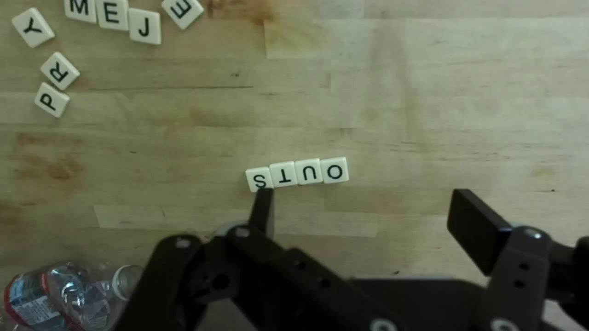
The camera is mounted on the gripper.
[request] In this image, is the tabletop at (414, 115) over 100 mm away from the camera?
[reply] yes
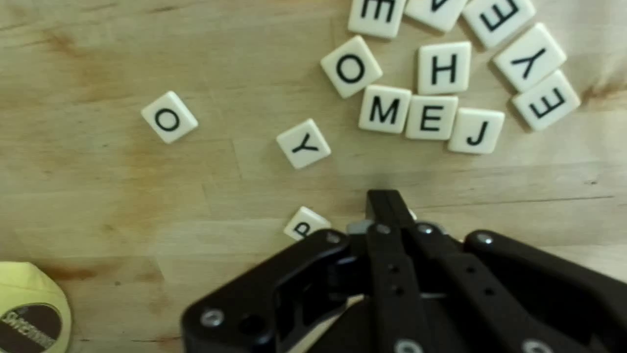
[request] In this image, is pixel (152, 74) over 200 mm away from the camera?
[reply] no
